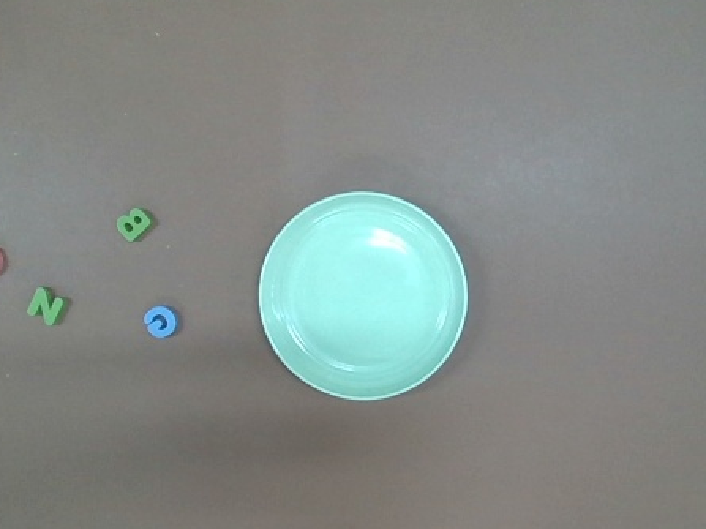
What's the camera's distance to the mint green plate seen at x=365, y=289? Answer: about 60.2 centimetres
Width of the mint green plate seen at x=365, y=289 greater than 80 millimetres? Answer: yes
